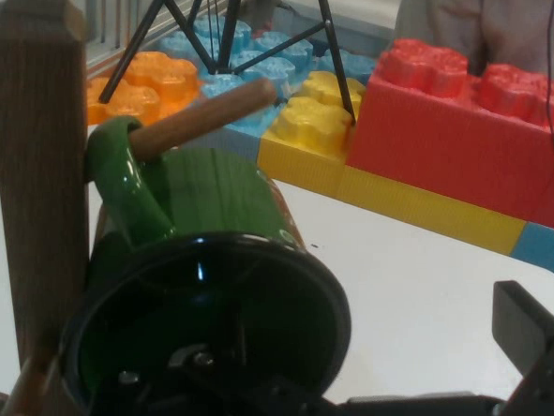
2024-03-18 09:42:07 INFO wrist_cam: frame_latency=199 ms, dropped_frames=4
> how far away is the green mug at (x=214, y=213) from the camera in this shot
The camera is separated from the green mug at (x=214, y=213) by 18.2 cm.
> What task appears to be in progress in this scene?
Hanging a mug on, or removing it from, a wooden rack
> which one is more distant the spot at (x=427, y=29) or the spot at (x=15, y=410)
Of the spot at (x=427, y=29) and the spot at (x=15, y=410), the more distant from the viewpoint is the spot at (x=427, y=29).
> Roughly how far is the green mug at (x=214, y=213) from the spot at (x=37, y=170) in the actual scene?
The 3D distance between the green mug at (x=214, y=213) and the spot at (x=37, y=170) comes to 5.4 cm.
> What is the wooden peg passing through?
The wooden peg is passing through the handle of the green mug.
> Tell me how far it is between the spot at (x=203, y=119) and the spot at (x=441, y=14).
Going straight from the spot at (x=203, y=119) to the spot at (x=441, y=14) covers 95.2 cm.
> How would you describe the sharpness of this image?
Somewhat soft and slightly blurry
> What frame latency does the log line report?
199 ms
